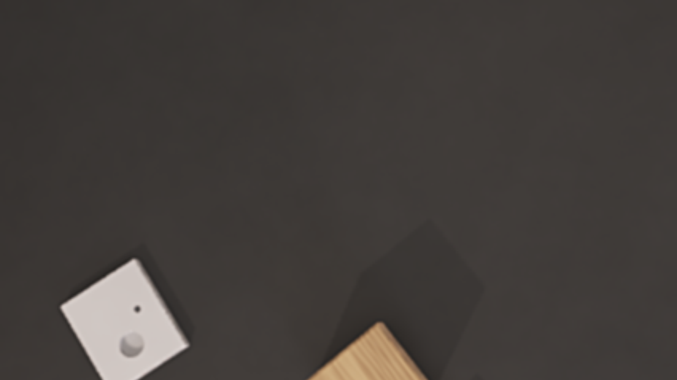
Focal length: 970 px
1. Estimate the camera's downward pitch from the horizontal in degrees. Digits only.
81
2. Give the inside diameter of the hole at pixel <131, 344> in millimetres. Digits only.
15
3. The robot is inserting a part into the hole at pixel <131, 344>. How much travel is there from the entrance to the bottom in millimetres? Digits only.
5
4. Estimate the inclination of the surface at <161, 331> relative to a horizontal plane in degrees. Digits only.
0
